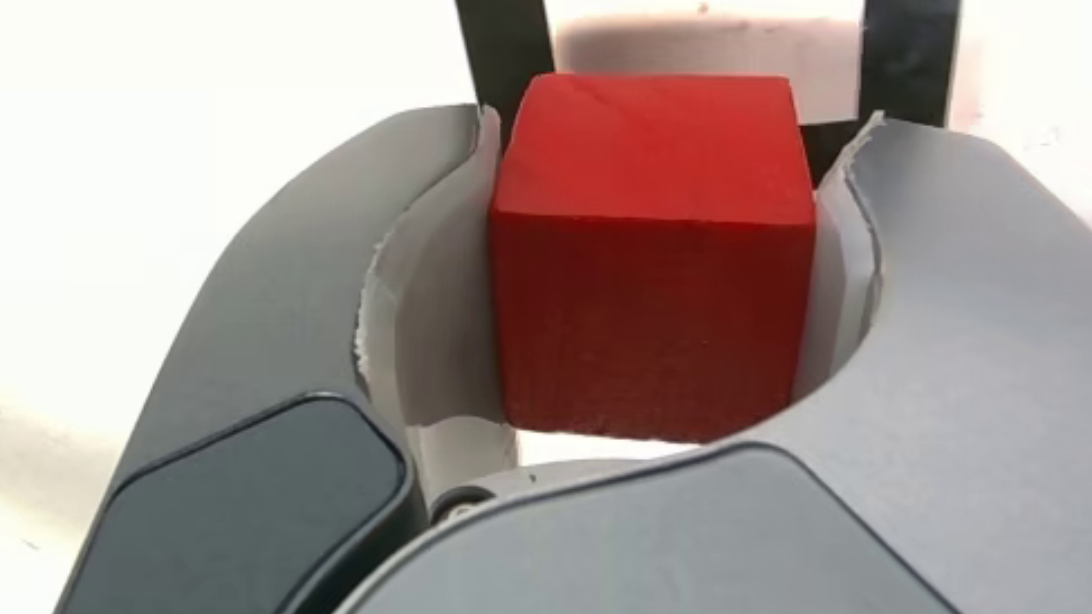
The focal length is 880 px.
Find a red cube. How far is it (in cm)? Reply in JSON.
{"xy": [709, 287], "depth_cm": 10.9}
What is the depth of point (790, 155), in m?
0.12
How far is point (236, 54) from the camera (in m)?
0.19
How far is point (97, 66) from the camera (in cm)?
19.8
